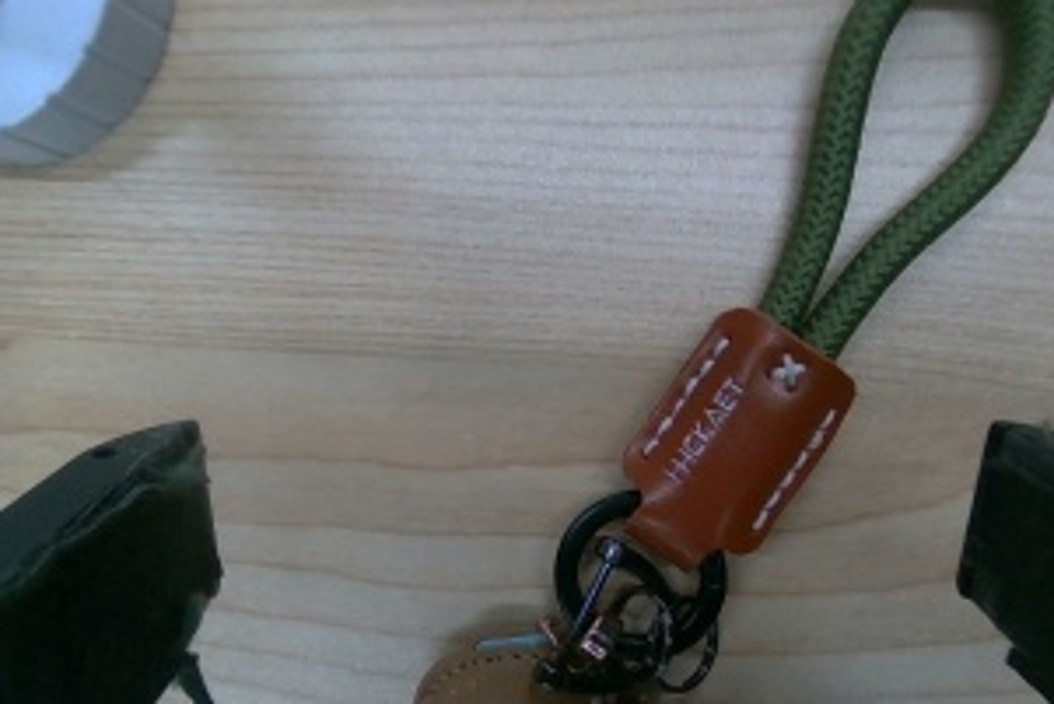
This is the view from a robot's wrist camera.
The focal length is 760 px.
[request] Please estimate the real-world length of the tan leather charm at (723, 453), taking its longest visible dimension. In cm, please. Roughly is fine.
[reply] A ruler laid along the tan leather charm at (723, 453) would read about 4 centimeters.
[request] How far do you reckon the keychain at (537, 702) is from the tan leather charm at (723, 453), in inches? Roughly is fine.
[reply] The actual distance between the keychain at (537, 702) and the tan leather charm at (723, 453) is close to 2 inches.
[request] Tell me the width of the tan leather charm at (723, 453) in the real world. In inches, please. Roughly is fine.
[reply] The width of the tan leather charm at (723, 453) is 1 inch.
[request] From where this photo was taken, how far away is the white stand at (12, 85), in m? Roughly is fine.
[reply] From the lens, the white stand at (12, 85) is about 0.12 meters away.
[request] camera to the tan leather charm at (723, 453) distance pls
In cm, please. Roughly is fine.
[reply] The distance between the lens and the tan leather charm at (723, 453) is 11 centimeters.
